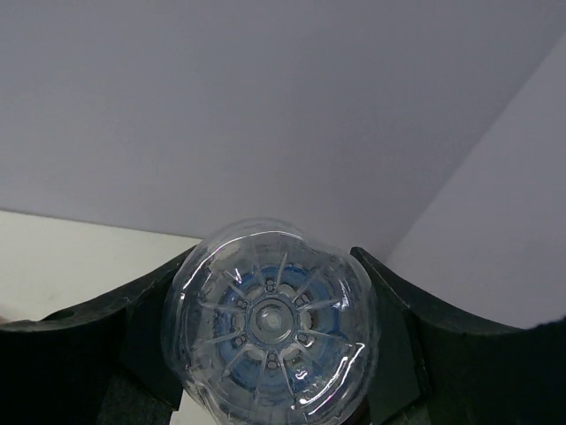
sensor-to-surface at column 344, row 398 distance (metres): 0.100
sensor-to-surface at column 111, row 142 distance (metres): 0.488
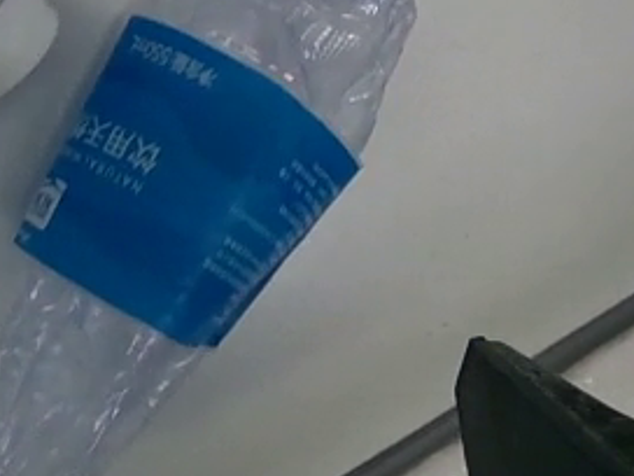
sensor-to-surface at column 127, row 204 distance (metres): 0.204
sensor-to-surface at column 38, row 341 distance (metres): 0.243
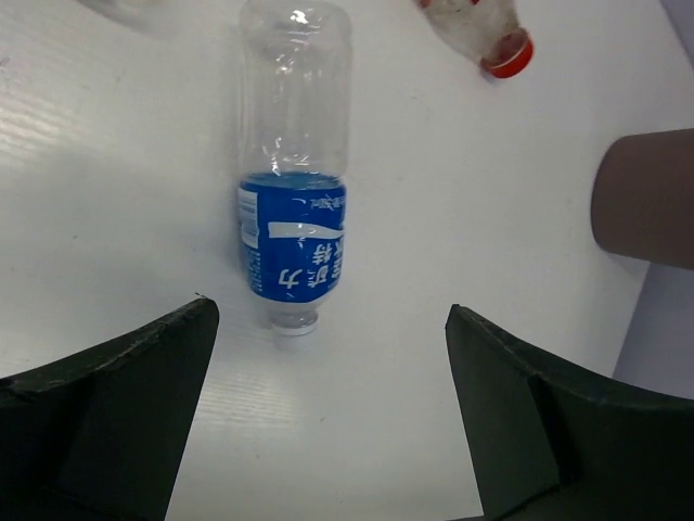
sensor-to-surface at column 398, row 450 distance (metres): 0.413
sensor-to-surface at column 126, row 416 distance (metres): 0.092
